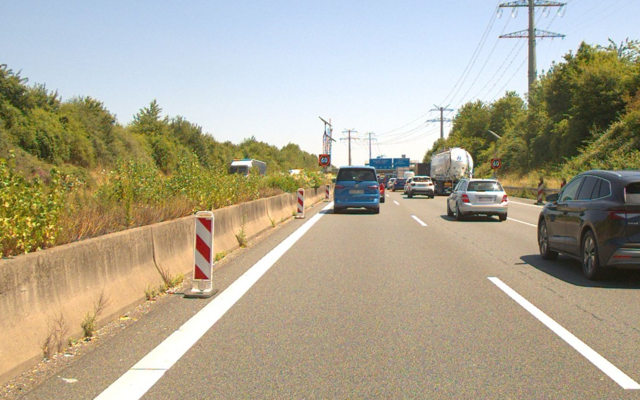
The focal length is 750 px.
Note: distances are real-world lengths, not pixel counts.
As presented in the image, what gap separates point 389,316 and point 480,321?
101cm

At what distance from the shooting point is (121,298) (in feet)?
27.3

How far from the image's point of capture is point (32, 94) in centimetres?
6339

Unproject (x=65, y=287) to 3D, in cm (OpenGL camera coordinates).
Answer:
(-234, -77, -710)

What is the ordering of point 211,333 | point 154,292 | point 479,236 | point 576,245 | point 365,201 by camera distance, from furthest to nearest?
point 365,201, point 479,236, point 576,245, point 154,292, point 211,333

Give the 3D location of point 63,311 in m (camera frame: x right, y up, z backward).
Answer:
(-2.29, -0.95, -6.91)

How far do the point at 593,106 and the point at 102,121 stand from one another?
49078 mm

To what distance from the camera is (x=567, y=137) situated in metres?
69.7

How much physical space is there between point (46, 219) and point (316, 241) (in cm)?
1078

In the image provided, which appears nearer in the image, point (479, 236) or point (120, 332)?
point (120, 332)

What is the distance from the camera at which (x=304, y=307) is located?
28.6ft

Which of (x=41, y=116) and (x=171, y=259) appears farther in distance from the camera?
(x=41, y=116)

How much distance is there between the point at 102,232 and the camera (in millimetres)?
8824

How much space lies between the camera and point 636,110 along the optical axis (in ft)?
172

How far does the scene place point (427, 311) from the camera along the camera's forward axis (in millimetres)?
8481

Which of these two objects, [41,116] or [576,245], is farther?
[41,116]

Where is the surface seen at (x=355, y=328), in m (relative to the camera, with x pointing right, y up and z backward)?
(0.36, -1.22, -7.46)

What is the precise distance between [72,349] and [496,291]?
5371mm

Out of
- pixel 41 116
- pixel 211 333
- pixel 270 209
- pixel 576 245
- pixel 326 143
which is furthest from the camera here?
pixel 326 143

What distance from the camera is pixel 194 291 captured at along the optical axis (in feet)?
31.4

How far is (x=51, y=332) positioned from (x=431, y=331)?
3.41m

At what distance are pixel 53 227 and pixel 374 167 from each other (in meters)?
23.4

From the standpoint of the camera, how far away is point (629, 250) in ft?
32.6
